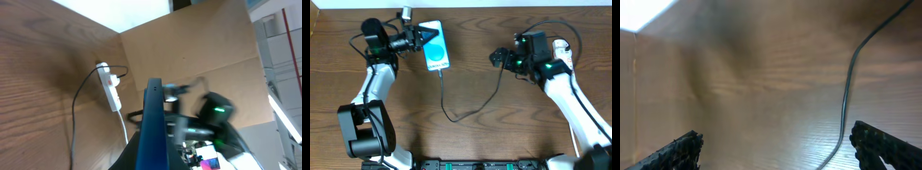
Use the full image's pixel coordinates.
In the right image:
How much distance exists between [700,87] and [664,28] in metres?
0.337

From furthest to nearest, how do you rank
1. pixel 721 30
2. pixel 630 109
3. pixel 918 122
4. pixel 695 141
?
1. pixel 630 109
2. pixel 721 30
3. pixel 918 122
4. pixel 695 141

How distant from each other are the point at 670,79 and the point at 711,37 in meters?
0.256

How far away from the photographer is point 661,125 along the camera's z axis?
57.8 cm

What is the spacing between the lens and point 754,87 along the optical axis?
33.7cm

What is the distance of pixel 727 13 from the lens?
1.282 ft

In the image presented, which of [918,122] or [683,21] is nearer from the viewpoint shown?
[918,122]

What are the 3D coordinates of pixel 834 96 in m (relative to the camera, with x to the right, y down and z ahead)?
(0.104, 0.020, 0.248)

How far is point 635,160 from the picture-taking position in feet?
2.329

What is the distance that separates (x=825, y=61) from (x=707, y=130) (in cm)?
35.6

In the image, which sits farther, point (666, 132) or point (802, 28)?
point (666, 132)

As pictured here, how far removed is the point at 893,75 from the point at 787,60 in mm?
163

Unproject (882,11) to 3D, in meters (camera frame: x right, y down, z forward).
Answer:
(0.160, -0.103, 0.215)

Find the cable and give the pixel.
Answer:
[847,90]

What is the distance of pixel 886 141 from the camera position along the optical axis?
0.069 meters

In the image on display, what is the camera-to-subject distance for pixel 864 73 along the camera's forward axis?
0.739 feet

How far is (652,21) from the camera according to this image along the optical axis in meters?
0.645

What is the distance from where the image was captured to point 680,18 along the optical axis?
1.699 feet
